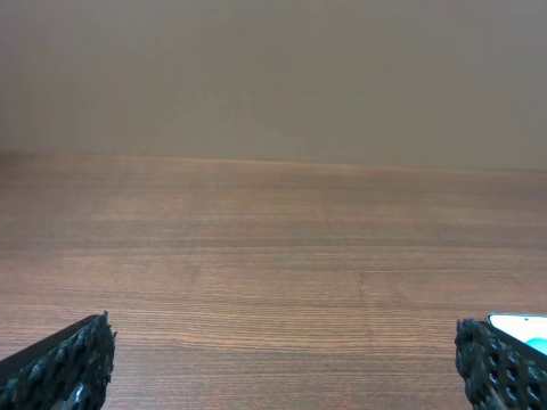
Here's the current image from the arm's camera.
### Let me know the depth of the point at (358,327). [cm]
about 31.8 cm

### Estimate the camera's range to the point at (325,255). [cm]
about 40.7 cm

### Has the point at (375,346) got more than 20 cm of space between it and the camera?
yes

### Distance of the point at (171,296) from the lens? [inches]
about 13.8 in

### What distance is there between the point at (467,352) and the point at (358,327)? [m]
about 0.236 m

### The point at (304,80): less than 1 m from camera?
yes

